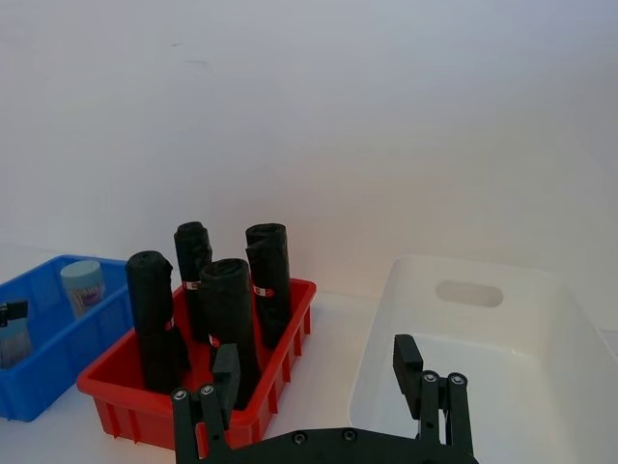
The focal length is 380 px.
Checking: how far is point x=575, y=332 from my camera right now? Point x=575, y=332 sits about 37cm away.
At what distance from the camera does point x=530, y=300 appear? Approximately 45cm.
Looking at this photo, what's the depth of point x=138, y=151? Roughly 63cm from the viewpoint.
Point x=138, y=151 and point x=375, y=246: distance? Around 42cm, point to point.
